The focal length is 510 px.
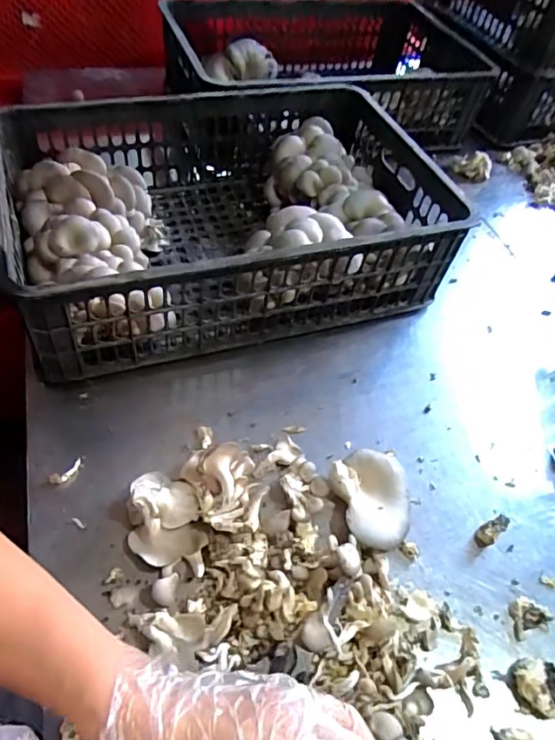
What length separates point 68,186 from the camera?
0.719 meters

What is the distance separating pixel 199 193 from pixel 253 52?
0.345m

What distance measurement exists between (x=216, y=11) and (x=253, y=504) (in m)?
1.093

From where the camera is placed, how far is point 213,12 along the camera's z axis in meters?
1.112

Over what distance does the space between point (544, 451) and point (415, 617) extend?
0.952 feet

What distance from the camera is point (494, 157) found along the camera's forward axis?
1.064 meters

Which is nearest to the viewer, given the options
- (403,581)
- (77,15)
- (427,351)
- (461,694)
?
(461,694)

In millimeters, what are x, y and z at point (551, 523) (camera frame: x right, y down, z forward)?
(311, 175, 598)

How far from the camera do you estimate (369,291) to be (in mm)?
726

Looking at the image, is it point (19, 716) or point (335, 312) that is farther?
point (335, 312)

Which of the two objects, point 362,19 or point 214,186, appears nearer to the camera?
point 214,186

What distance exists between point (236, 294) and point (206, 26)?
0.815m

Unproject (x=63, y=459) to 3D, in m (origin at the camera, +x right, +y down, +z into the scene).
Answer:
(-0.244, 0.102, 0.575)

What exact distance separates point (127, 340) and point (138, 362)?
39 mm

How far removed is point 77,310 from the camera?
605 millimetres

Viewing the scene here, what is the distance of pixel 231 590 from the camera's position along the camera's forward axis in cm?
50.0

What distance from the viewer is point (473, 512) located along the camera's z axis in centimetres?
59.6

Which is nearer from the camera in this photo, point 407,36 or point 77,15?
point 407,36

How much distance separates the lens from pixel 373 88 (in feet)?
2.995

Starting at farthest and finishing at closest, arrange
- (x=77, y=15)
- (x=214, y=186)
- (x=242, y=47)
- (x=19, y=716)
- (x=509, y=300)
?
(x=77, y=15)
(x=242, y=47)
(x=214, y=186)
(x=509, y=300)
(x=19, y=716)

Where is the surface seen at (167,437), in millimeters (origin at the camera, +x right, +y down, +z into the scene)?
(-133, 82, 615)

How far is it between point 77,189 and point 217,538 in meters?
0.523

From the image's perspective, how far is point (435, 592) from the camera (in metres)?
0.533
